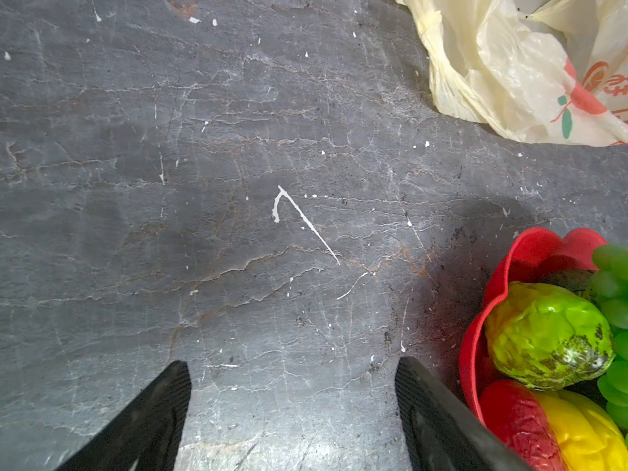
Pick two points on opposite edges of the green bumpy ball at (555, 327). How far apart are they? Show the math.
Actual span ≈ 7.2 cm
Edges: (523, 384), (575, 294)
Span in pixels = √((575 - 523)² + (384 - 294)²) = 104 px
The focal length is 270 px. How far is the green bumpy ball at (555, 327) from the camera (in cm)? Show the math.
Depth = focal length · actual span / span in pixels = 270 · 7.2 / 104 = 18.7 cm
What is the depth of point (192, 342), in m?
0.157
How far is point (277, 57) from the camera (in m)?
0.210
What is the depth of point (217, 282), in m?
0.167
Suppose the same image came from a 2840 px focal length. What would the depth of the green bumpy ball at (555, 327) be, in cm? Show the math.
Depth = focal length · actual span / span in pixels = 2840 · 7.2 / 104 = 196.6 cm
